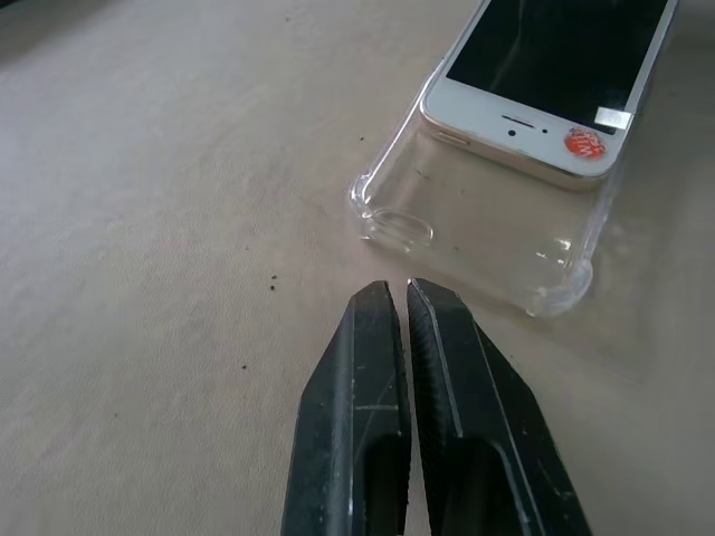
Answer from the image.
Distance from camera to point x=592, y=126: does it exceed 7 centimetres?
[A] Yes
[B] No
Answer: A
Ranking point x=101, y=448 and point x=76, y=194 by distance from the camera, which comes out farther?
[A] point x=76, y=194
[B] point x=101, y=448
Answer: A
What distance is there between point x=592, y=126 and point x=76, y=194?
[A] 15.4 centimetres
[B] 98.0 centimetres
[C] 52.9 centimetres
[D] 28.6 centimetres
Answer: A
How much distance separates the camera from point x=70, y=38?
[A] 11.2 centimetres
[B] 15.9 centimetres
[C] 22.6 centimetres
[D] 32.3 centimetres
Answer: B
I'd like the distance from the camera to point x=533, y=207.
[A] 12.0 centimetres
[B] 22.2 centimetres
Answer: A
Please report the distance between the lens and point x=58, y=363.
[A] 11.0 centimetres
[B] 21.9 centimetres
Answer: A
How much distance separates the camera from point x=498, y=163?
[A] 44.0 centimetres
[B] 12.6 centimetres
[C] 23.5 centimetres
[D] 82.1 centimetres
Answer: B
